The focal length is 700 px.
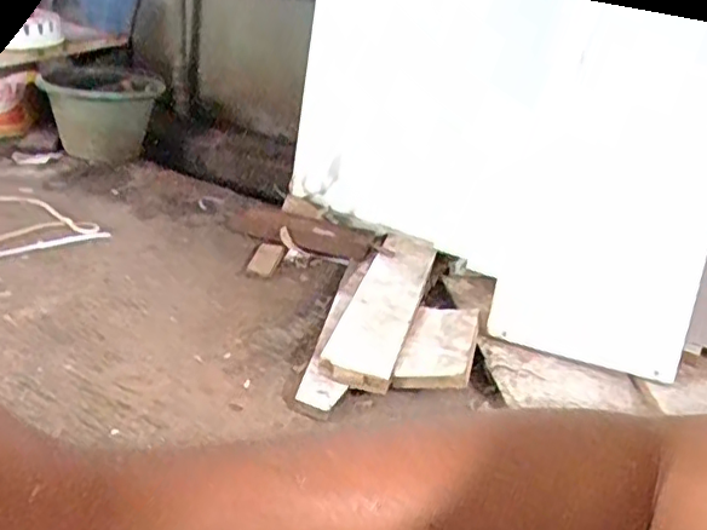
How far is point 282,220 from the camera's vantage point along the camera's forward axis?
1.238 m

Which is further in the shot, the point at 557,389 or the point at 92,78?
the point at 92,78

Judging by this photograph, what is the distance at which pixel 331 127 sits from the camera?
4.274 ft

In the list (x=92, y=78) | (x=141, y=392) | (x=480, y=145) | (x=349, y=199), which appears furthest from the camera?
(x=92, y=78)

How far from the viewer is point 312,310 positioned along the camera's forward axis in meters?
1.070

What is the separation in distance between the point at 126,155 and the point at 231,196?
31.4cm

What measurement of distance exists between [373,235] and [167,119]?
679 mm

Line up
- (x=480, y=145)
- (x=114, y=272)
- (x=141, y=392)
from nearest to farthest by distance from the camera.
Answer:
(x=141, y=392)
(x=480, y=145)
(x=114, y=272)

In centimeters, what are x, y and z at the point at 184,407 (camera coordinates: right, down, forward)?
(-20.4, 17.2, 84.5)

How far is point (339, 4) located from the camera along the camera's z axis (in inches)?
46.77

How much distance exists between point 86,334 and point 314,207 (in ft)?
1.705

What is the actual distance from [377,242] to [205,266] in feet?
0.959

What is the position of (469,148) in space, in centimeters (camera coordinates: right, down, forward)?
(17.0, -17.2, 103.1)

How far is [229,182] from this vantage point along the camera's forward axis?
4.911ft

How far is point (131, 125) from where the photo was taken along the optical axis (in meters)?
1.539

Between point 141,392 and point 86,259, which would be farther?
point 86,259

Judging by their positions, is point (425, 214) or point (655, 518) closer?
point (655, 518)

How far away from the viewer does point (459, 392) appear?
87.0cm

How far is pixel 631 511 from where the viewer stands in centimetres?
27.6

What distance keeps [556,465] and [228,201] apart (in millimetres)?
1140

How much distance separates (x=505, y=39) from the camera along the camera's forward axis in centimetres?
80.9

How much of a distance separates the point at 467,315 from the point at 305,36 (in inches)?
26.93

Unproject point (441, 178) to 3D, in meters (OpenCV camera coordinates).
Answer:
(0.143, -0.141, 1.141)
